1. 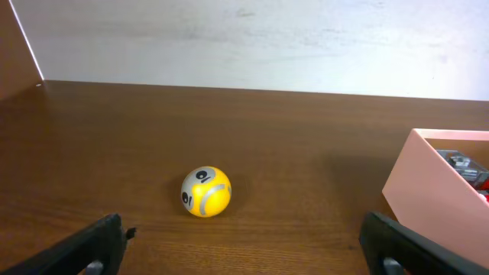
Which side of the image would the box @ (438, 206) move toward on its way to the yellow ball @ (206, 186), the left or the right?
left
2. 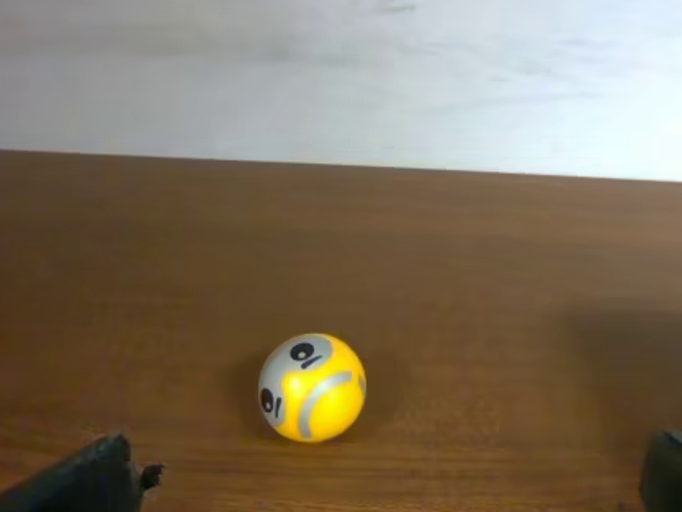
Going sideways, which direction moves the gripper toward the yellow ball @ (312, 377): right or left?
left
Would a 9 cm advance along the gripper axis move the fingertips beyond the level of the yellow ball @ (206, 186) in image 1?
no
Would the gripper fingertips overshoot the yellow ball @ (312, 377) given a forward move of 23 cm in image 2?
yes
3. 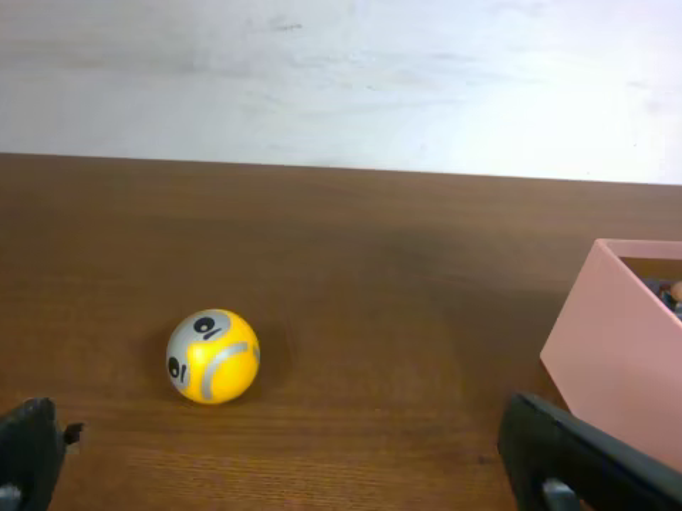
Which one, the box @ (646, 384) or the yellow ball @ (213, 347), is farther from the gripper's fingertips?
the box
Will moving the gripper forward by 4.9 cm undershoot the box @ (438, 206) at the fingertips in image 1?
yes
